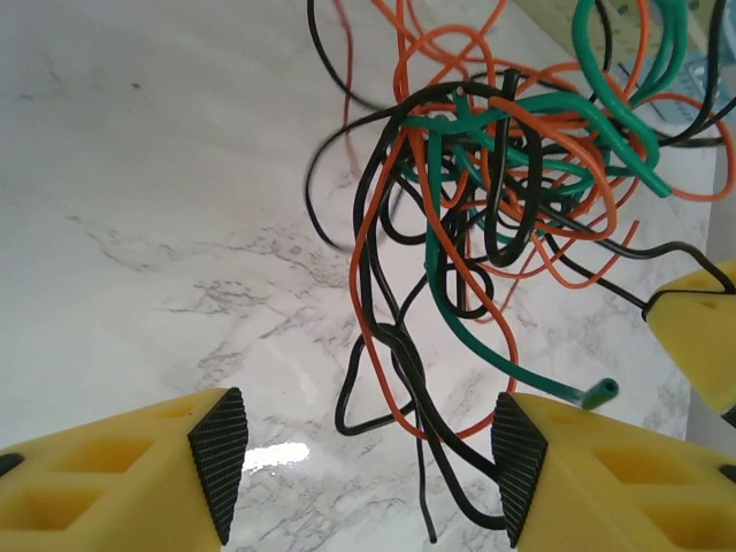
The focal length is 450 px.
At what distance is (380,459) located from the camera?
243mm

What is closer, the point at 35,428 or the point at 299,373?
the point at 35,428

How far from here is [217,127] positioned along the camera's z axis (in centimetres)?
17.5

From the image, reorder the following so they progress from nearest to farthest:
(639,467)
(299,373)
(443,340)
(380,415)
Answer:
(639,467), (299,373), (380,415), (443,340)

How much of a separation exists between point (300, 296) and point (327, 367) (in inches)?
1.52

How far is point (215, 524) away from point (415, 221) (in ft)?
0.63

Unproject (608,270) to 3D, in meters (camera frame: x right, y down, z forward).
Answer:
(0.228, -0.004, 0.419)

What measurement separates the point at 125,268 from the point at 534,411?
0.461 feet

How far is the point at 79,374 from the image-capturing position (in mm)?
150

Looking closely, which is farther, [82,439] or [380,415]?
[380,415]

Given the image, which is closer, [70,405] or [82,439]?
[82,439]

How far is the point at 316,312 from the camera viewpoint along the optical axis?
0.690 ft

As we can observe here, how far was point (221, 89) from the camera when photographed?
0.17m

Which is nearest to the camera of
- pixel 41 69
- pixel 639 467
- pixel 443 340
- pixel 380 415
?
pixel 639 467

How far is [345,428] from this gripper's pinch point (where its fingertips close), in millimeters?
139

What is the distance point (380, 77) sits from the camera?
225mm

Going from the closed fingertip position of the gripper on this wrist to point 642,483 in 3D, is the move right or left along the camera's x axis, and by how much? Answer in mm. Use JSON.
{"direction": "right", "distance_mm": 39}

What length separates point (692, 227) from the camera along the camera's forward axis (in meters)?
0.58

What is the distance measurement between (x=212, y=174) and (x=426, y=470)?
20.7 cm

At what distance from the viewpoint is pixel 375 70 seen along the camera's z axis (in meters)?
0.22

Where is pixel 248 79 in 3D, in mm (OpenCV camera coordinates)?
(-48, -79, 181)

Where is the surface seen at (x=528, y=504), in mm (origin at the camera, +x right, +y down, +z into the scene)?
(28, 39, 76)

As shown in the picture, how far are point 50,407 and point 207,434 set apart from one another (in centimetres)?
10.5

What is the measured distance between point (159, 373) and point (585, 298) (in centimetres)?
35.2

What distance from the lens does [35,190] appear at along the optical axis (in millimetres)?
139

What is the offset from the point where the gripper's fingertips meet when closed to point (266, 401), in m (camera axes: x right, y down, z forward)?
(-0.045, 0.026, 0.101)

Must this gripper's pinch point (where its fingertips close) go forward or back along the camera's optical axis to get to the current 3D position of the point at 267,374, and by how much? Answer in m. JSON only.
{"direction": "forward", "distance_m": 0.100}
